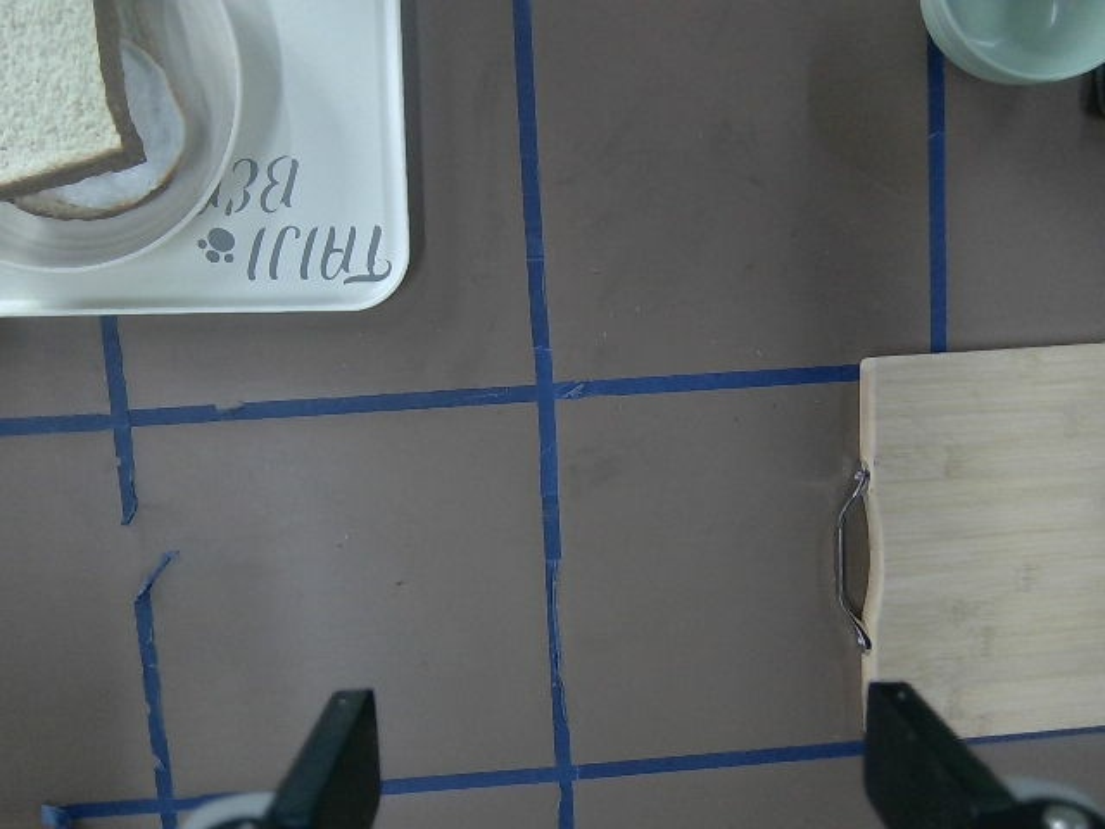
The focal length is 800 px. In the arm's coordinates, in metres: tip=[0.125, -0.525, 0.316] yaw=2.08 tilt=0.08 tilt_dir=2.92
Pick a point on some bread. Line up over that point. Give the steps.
Bread: pixel (66, 128)
Going straight down, the gripper lands at: (551, 484)
Error right in the image ≈ -0.233 m
Error up in the image ≈ 0.191 m
Image right, in the arm's axes = (cos(yaw), sin(yaw)) = (cos(2.08), sin(2.08)) = (-0.487, 0.873)
Image up, in the arm's axes = (-sin(yaw), cos(yaw)) = (-0.873, -0.487)
Move = error right * image right + error up * image up = -0.233 * (-0.487, 0.873) + 0.191 * (-0.873, -0.487) = (-0.053, -0.296) m
Goal = tip + move = (0.125, -0.525) + (-0.053, -0.296) = (0.072, -0.821) m
Distance to move = sqrt((-0.053)^2 + (-0.296)^2) = 0.301 m
Lined up to begin with (within 0.02 m)? 0.301 >= 0.02, so no
